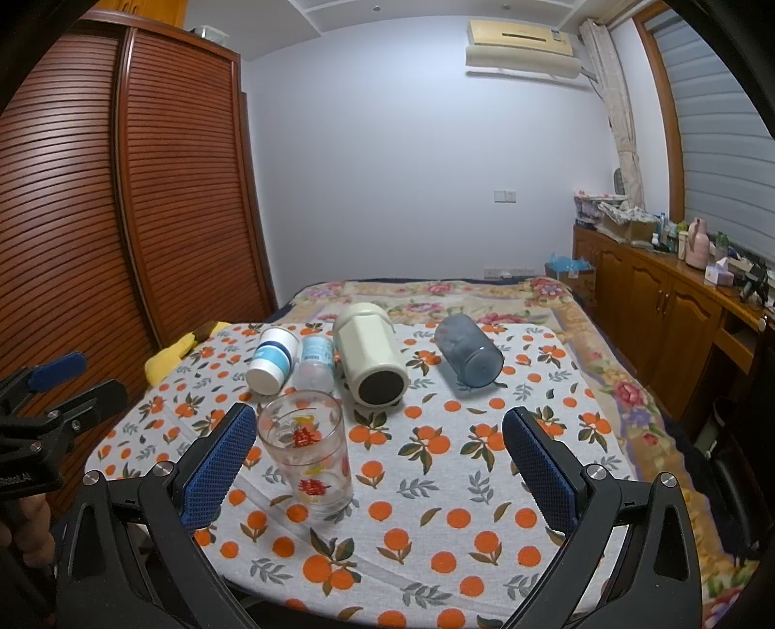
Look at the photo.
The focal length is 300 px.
For the worktop at column 436, row 484 to get to the white paper cup at column 271, row 361, it must be dragged across the image to the left.
The horizontal direction the blue-grey cup at column 468, row 351 must move in the image to reach the white paper cup at column 271, row 361 is left.
Along the camera's depth axis, the white paper cup at column 271, row 361 relative to the worktop at column 436, row 484 is farther.
Looking at the image, the worktop at column 436, row 484 is positioned relative to the blue-grey cup at column 468, row 351 in this vertical direction: down.
In this shot, the vertical image direction of the worktop at column 436, row 484 with respect to the white paper cup at column 271, row 361 is down.
To get the blue-grey cup at column 468, row 351 to the position of the big cream cup at column 371, row 361, move it in camera terms 4.7 inches left, 0.3 inches down and 1.0 inches back.
